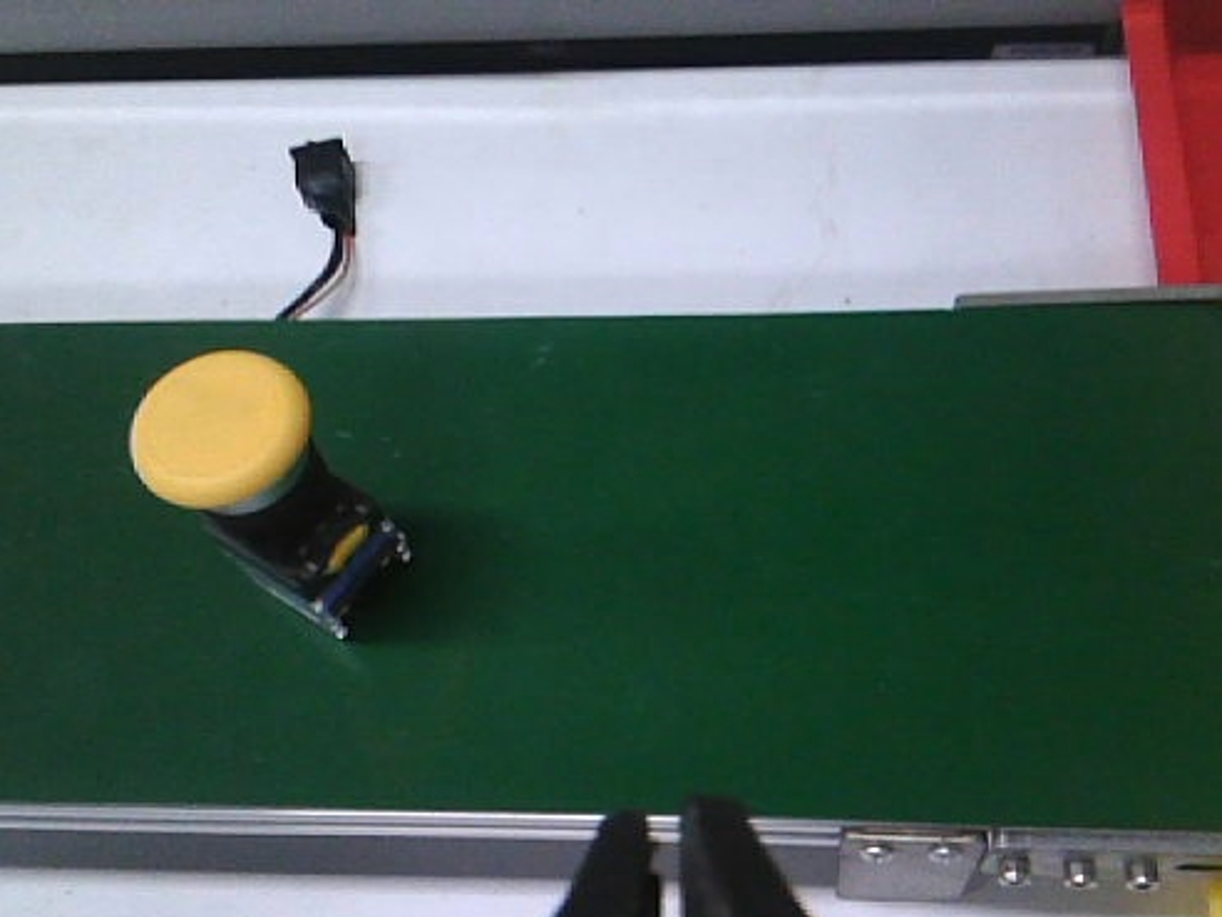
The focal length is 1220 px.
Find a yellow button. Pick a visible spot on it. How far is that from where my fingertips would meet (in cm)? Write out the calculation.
Where the fingertips would meet: pixel (696, 903), depth: about 11.7 cm
Yellow button: pixel (222, 423), depth: about 24.9 cm
Ahead = object depth - fingertip depth = 24.9 - 11.7 = 13.2 cm
Right of the fingertips: about -9.3 cm
Down from the fingertips: about -6.1 cm
Straight-line distance = sqrt(ahead^2 + right^2 + down^2) = sqrt(13.2^2 + (-9.3)^2 + (-6.1)^2) = 17.3 cm
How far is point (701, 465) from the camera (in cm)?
32.7
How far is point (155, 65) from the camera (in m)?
0.515
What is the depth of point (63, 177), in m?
0.492
